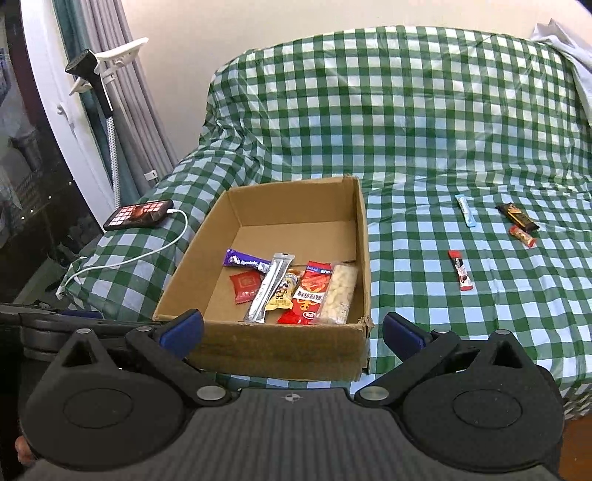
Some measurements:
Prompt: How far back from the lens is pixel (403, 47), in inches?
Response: Close to 22.1 in.

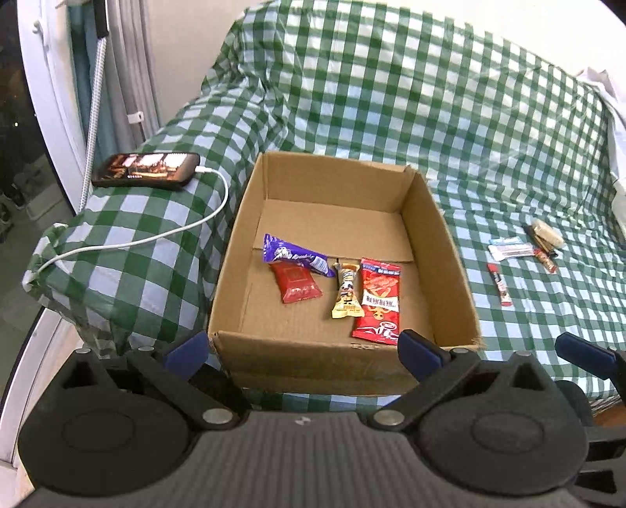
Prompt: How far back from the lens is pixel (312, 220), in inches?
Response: Close to 19.8 in.

